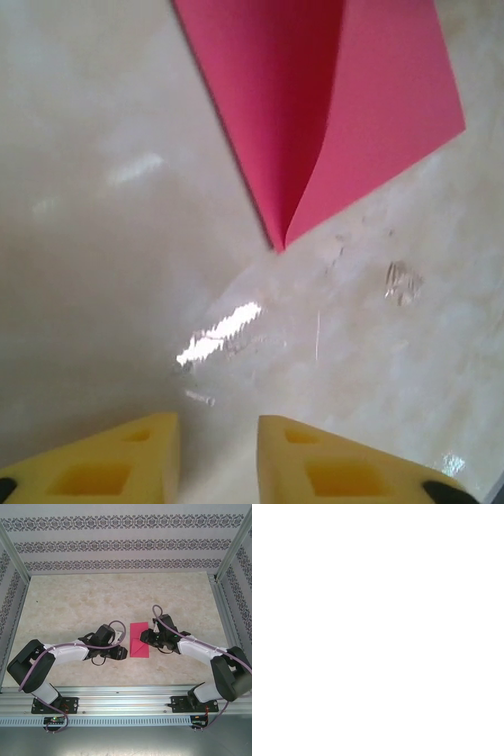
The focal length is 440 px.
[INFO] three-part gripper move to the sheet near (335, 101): Right: 3 centimeters, up: 6 centimeters, forward: 6 centimeters.
